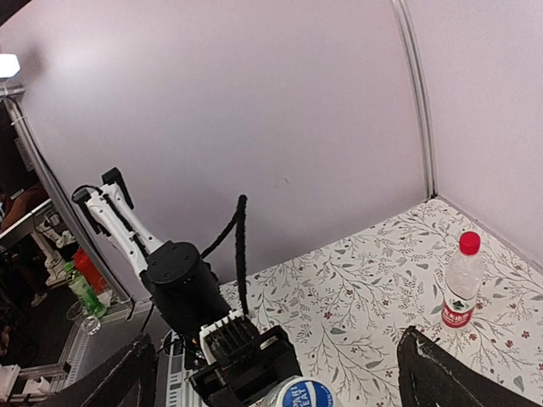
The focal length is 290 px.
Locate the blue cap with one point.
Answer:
(304, 396)

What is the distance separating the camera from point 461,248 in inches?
13.34

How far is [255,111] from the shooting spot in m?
0.669

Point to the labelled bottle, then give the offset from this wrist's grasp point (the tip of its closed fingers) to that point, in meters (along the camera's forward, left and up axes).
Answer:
(460, 288), offset (0.269, -0.283, -0.079)

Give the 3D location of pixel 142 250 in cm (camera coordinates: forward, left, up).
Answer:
(36.4, 17.8, -6.6)

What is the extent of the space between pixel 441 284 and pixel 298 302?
32.9cm

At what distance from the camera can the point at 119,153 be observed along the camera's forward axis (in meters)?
0.644

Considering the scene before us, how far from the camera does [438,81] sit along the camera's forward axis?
2.041 ft

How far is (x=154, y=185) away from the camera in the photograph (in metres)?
0.696

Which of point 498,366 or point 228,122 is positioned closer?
point 498,366

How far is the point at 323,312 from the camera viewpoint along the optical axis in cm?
59.2

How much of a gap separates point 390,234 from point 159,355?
0.675 meters

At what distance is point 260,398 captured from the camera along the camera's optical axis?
0.242 meters

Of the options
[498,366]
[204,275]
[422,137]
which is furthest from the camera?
[422,137]

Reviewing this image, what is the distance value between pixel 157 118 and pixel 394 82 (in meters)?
0.619

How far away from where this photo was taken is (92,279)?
2.911 feet

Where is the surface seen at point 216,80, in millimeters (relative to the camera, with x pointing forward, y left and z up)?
(622, 130, 283)

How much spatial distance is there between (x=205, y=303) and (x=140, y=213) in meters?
0.538

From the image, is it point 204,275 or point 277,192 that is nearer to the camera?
point 204,275
